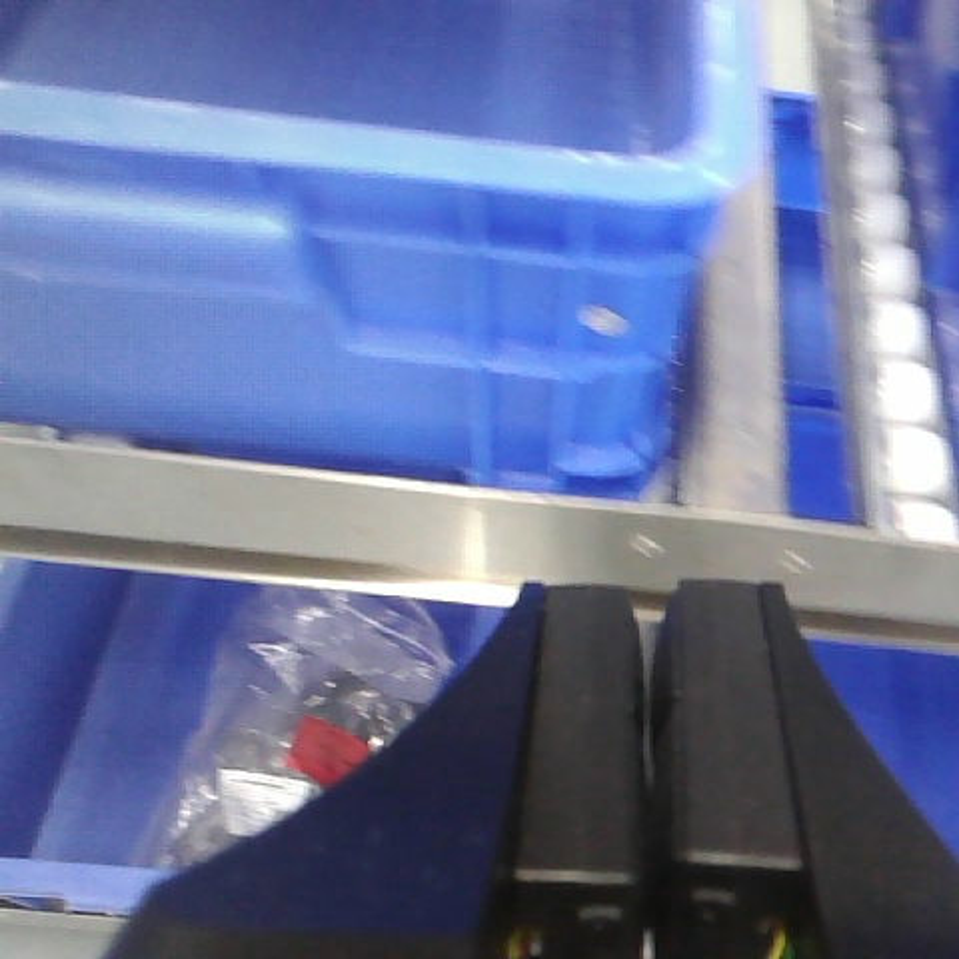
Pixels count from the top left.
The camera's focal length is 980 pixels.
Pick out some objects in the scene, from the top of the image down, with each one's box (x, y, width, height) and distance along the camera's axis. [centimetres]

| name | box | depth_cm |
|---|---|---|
| blue plastic bin | [0, 0, 759, 491] | 25.6 |
| blue plastic bin | [0, 561, 501, 352] | 83.7 |
| clear plastic bag | [150, 587, 304, 280] | 78.7 |

